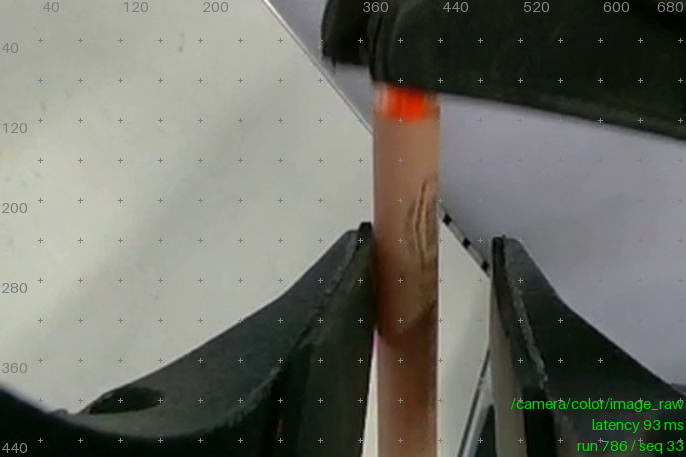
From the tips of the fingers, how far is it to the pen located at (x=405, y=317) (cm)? approx. 2.0 centimeters
